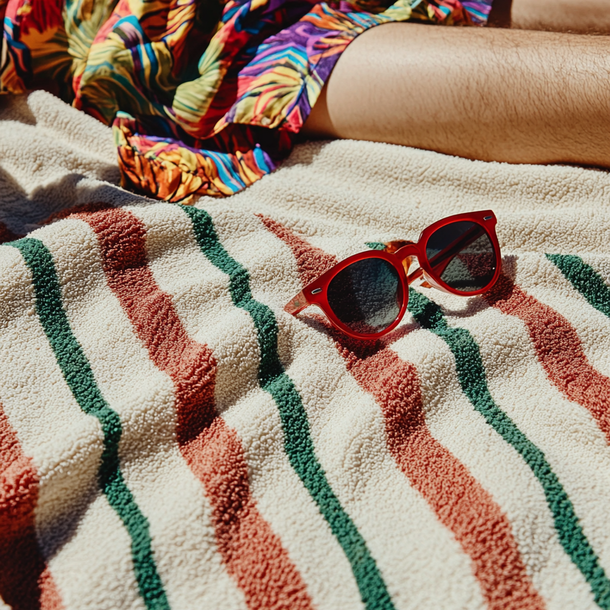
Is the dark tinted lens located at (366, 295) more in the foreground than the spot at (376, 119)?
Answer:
Yes
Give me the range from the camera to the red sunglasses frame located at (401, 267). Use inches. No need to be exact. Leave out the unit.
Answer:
21
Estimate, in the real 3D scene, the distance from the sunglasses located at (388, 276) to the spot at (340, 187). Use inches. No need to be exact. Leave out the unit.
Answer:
4
